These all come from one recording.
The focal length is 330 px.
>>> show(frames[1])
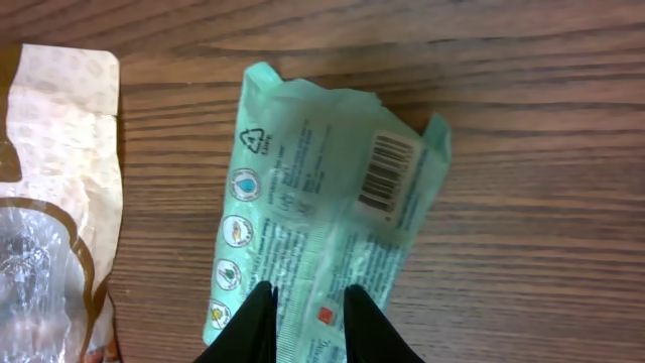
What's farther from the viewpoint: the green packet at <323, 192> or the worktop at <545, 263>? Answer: The worktop
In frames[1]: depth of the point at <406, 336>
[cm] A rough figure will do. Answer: Roughly 15 cm
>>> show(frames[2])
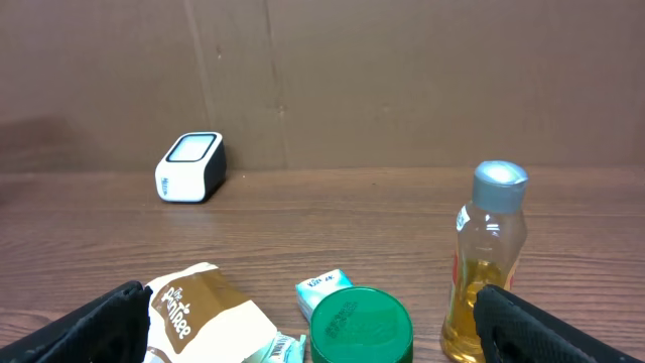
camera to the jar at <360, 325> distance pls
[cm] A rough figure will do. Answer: Roughly 21 cm
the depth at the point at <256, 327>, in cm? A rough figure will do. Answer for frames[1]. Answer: Roughly 7 cm
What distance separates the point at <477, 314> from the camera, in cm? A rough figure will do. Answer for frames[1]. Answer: Roughly 14 cm
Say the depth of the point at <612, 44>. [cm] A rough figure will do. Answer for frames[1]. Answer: Roughly 11 cm
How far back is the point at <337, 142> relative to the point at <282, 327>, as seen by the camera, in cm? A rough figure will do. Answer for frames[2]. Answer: Roughly 31 cm
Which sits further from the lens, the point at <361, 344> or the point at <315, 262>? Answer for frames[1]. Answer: The point at <315, 262>
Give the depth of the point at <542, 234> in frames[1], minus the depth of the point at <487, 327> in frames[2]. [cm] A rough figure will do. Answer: 4 cm
